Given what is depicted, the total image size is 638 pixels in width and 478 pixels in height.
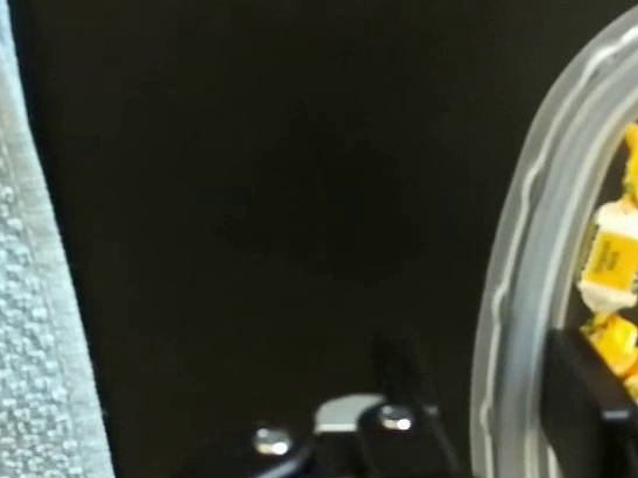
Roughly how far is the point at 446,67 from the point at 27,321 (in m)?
0.116

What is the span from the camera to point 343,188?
0.206 m

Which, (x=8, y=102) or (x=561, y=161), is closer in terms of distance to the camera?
(x=561, y=161)

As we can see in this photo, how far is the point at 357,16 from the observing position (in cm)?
19.8

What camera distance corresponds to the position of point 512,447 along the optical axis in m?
0.172

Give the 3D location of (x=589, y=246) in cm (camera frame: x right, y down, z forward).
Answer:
(5.6, 0.2, 17.7)

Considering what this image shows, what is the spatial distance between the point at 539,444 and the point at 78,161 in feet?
0.399

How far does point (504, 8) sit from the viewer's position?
0.199m

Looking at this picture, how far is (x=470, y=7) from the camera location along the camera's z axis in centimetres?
19.9

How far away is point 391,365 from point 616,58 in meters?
0.073

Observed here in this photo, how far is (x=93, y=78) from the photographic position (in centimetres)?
19.9

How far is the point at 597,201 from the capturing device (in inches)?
6.83

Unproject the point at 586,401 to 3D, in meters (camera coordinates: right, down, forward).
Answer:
(0.045, 0.027, 0.142)

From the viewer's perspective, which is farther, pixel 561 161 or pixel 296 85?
pixel 296 85

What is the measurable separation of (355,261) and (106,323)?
63 mm

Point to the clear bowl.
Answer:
(542, 215)

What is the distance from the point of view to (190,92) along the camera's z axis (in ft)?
0.657
